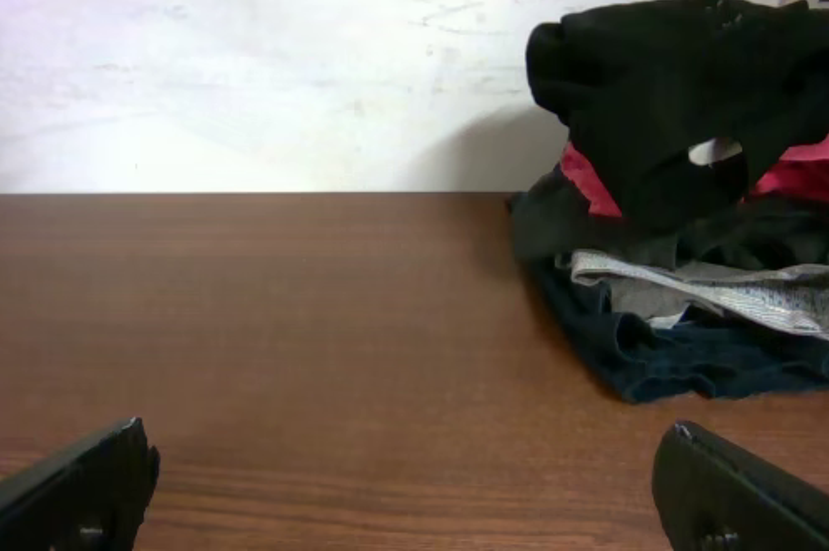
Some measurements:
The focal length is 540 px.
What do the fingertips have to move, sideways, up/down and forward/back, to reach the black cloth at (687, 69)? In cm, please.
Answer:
Move the gripper 17.0 centimetres right, 3.5 centimetres up and 27.1 centimetres forward.
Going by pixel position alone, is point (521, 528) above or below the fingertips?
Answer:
In the photo, point (521, 528) is below the fingertips.
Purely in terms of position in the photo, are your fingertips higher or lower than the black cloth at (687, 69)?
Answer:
In the photo, the fingertips appear lower than the black cloth at (687, 69).
